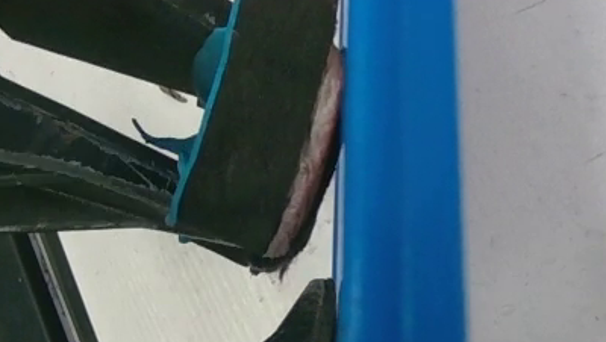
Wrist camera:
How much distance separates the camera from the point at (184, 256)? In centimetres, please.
Somewhere near 35.2 cm.
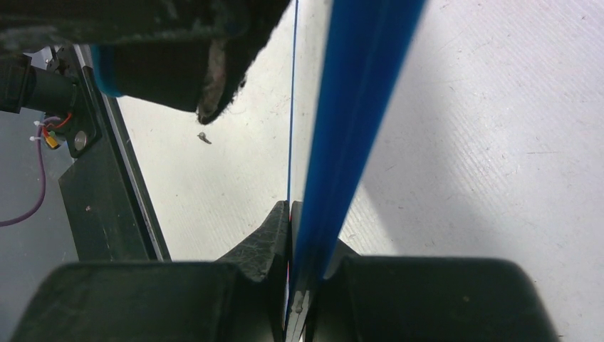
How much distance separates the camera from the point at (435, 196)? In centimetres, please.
Somewhere near 25.8 cm.
